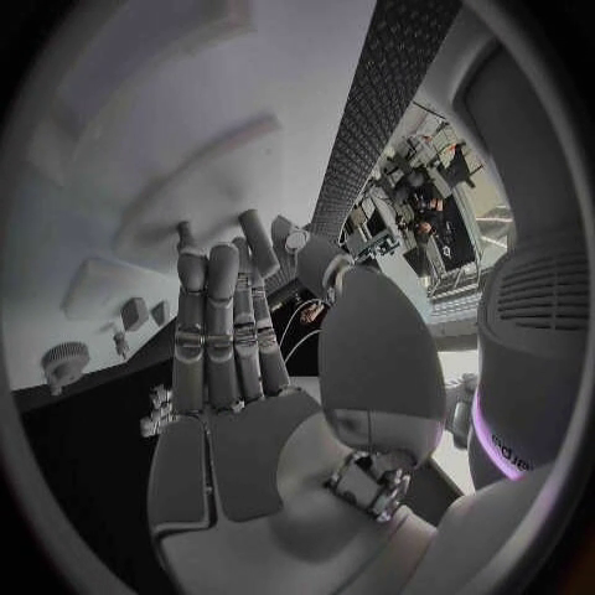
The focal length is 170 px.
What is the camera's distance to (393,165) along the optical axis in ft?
5.64

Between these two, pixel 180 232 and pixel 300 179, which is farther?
pixel 300 179

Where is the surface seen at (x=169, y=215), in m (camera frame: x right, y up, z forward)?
(-0.071, 0.037, 0.075)

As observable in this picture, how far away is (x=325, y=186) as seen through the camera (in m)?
0.17

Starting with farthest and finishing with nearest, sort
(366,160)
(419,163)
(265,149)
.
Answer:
(419,163), (366,160), (265,149)

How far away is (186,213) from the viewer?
0.08 m

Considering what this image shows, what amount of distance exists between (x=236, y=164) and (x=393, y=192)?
2.42 m

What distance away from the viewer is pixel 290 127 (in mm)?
77

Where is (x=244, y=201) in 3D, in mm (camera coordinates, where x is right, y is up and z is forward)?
(-35, 56, 111)

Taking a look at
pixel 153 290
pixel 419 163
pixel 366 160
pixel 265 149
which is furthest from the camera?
pixel 419 163

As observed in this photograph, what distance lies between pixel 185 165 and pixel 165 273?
0.08m

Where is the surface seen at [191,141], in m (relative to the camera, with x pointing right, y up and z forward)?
(-0.045, 0.055, 0.053)

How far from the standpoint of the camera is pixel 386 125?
114mm

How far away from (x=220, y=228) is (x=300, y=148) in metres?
0.08

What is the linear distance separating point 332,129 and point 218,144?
81 mm

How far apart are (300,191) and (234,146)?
8.8 centimetres

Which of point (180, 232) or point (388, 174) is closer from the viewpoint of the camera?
point (180, 232)

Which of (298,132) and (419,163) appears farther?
(419,163)

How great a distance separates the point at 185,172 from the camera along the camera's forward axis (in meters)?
0.06

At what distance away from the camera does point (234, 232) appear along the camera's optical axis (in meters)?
0.14

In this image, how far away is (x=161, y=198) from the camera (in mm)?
64

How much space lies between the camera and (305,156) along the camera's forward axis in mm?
108

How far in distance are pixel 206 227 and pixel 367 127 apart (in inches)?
5.89
